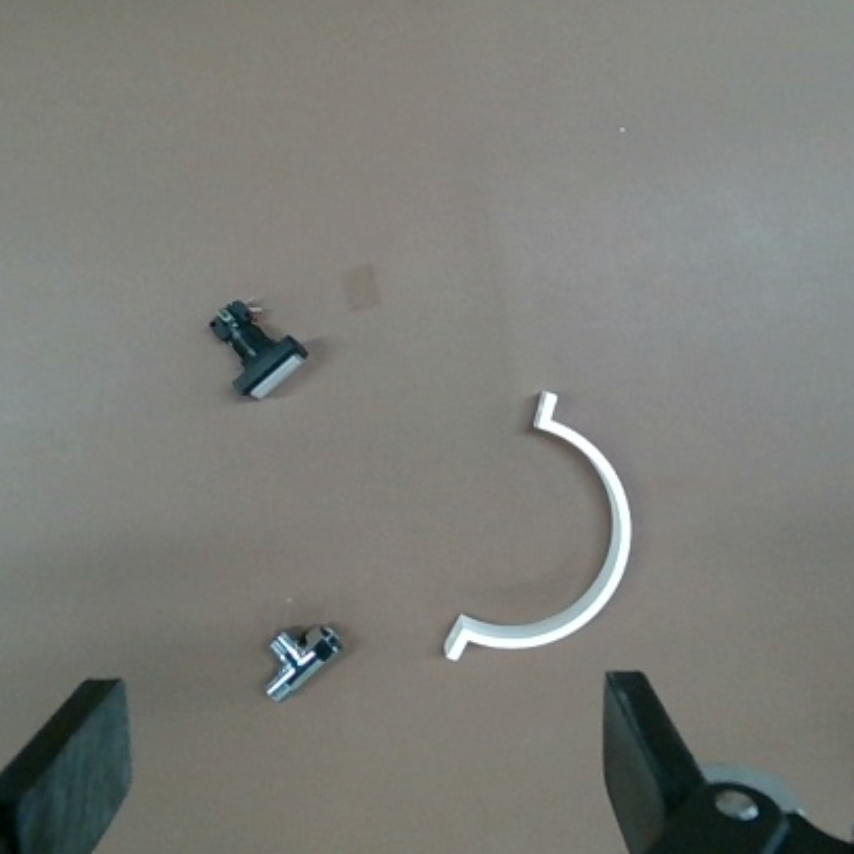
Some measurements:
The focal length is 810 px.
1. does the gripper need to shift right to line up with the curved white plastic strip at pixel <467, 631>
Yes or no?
Yes
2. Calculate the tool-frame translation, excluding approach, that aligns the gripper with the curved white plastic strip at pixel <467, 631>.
It's 0.042 m right and 0.137 m down.
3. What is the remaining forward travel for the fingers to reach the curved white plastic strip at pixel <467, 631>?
Something like 0.377 m.
